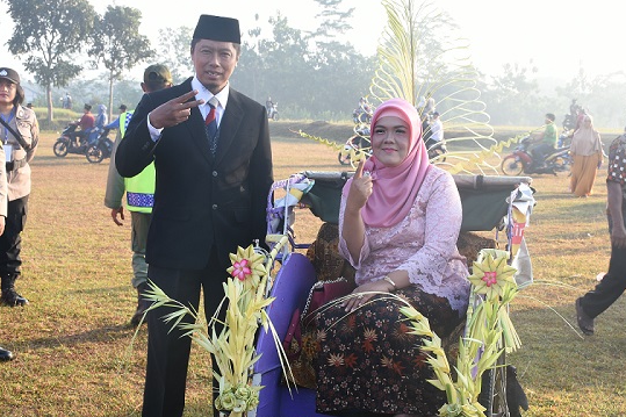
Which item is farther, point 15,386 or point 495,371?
point 15,386

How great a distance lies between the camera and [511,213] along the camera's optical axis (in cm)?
356

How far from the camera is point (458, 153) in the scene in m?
4.15

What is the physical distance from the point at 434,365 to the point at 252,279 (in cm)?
81

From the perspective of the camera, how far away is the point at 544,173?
1887cm

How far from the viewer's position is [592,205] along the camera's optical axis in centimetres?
1344

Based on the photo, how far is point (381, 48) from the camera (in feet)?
14.7

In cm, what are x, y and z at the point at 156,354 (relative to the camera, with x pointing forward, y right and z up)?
(342, -72, -67)

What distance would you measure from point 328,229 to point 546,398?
177cm

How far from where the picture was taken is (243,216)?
11.6 feet

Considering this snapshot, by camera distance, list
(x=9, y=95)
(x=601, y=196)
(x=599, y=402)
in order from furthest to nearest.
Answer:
1. (x=601, y=196)
2. (x=9, y=95)
3. (x=599, y=402)

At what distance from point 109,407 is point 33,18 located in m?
43.0

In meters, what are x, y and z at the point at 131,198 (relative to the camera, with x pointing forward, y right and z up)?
(5.45, -1.32, 0.08)

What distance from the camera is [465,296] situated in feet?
11.0

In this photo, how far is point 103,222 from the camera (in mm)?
10914

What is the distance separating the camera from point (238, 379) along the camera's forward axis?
2.76m

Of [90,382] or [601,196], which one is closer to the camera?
[90,382]

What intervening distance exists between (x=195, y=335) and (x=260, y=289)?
0.32 m

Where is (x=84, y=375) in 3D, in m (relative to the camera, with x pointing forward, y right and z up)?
(4.77, -1.46, -1.07)

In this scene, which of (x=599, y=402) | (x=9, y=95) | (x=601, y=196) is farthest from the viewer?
(x=601, y=196)

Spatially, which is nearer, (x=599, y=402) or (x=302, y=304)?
(x=302, y=304)

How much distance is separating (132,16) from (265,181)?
4192cm

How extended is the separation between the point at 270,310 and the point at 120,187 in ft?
8.39
